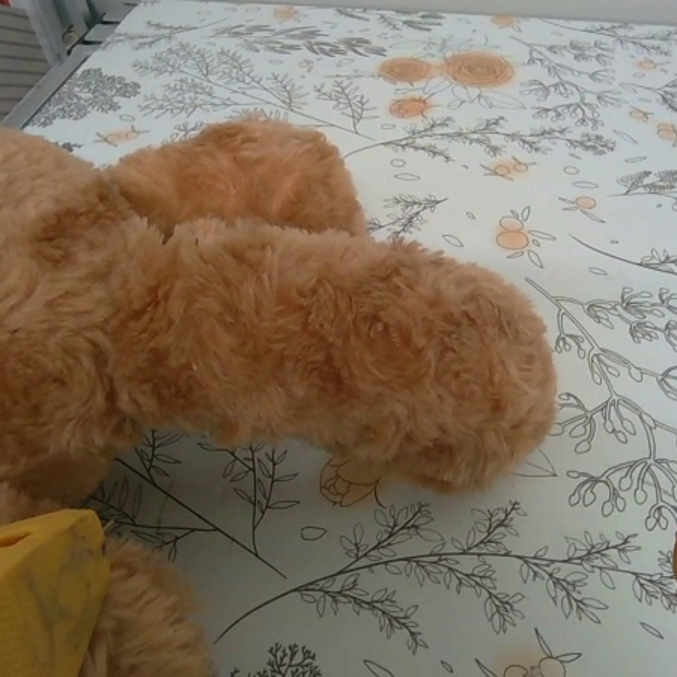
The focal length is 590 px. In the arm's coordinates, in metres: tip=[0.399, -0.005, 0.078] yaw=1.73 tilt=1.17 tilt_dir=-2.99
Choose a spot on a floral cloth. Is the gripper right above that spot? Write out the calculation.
Floral cloth: at (659, 179)
Where the gripper would land: (386, 647)
Gap right in the picture ≈ 0.127 m
Gap up in the picture ≈ 0.189 m
Picture right, in the arm's axes = (cos(yaw), sin(yaw)) = (cos(1.73), sin(1.73)) = (-0.159, 0.987)
Picture up, in the arm's axes = (-sin(yaw), cos(yaw)) = (-0.987, -0.159)
Move = gap right · picture right + gap up · picture up = 0.127 · (-0.159, 0.987) + 0.189 · (-0.987, -0.159) = (-0.207, 0.095) m
New position = tip + move = (0.399, -0.005) + (-0.207, 0.095) = (0.192, 0.090) m
Distance to move = √((-0.207)² + 0.095²) = 0.228 m
Lined up (within 0.02 m)? 0.228 ≥ 0.02, so no
